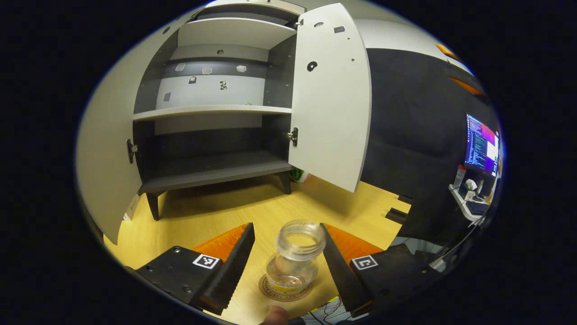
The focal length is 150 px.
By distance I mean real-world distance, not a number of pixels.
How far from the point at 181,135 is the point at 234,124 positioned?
231 mm

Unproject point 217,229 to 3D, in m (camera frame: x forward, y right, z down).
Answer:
(0.306, -0.179, 0.188)

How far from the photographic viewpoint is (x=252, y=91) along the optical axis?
0.560 m

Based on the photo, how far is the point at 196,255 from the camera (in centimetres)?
6.0

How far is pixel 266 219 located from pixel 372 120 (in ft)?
3.508

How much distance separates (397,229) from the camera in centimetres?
29.2

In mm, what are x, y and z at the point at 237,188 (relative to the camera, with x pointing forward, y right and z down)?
(524, -191, 103)

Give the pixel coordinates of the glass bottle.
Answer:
(295, 259)

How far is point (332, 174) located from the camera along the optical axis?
32.4 centimetres

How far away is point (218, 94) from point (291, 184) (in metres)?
0.530

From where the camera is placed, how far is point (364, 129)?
23.9 centimetres

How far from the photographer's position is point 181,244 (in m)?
0.219

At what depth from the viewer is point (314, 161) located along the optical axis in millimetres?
367

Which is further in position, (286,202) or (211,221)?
(286,202)

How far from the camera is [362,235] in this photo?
296 mm

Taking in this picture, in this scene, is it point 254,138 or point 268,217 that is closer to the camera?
point 268,217

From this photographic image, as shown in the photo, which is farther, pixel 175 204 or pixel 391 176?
pixel 391 176

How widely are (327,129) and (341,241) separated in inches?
10.80
